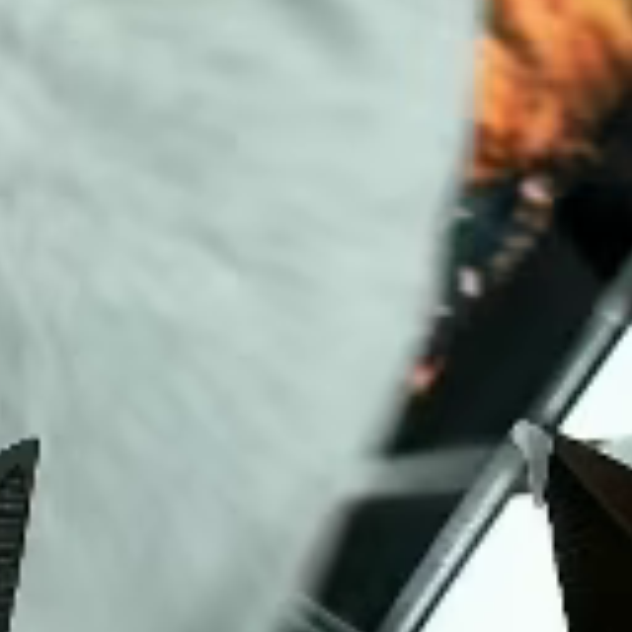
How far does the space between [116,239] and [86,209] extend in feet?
0.041

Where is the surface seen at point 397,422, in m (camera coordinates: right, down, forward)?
(0.028, 0.037, 0.416)

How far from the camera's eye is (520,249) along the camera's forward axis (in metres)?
0.438

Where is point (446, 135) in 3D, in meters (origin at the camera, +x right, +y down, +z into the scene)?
(0.044, -0.061, 0.404)

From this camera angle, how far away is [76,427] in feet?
1.157

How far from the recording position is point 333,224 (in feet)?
1.265

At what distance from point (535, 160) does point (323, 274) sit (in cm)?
10.3

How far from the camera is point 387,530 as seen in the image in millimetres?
422

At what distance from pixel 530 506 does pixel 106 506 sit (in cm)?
16.9

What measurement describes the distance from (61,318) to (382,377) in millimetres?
114

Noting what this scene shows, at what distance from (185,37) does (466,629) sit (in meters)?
0.231

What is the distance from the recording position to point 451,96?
0.404 m

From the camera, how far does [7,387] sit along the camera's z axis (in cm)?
34.5

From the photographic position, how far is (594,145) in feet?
1.479

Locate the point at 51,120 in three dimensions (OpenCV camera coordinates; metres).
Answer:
(-0.078, -0.057, 0.345)

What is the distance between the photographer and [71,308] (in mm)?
351

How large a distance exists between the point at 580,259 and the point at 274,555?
0.543 feet

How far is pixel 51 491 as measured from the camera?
0.350 meters
